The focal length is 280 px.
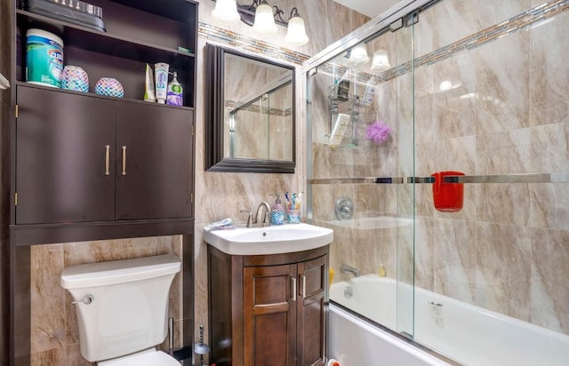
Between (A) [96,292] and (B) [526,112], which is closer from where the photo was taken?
(A) [96,292]

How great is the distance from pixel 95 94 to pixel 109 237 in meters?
0.62

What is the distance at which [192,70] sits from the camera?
4.92 feet

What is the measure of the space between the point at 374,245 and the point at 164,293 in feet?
4.61

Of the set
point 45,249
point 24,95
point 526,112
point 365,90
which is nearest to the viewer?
point 24,95

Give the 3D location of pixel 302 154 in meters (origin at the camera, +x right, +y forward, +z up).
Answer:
(0.14, 2.15, 0.22)

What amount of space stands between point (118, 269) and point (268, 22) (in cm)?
166

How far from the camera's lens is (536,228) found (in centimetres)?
155

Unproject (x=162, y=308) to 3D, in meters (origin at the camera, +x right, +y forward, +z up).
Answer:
(-0.60, 1.37, -0.62)

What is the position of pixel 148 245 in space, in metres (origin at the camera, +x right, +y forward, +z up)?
(-0.75, 1.53, -0.35)

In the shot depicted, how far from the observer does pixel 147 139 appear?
1304 millimetres

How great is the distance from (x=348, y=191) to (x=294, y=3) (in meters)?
1.46

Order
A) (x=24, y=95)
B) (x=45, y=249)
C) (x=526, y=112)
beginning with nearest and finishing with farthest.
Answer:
(x=24, y=95) → (x=45, y=249) → (x=526, y=112)

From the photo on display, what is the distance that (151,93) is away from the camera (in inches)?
55.7

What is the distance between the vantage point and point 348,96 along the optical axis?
2.07 m

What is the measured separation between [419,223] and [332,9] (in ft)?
5.98

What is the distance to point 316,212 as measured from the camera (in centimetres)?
215

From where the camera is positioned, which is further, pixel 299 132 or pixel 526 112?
pixel 299 132

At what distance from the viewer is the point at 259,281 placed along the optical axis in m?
1.37

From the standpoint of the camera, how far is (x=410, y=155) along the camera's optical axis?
161 cm

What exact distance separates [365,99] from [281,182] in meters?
0.86

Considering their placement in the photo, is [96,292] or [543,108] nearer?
[96,292]

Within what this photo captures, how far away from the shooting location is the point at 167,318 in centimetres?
149
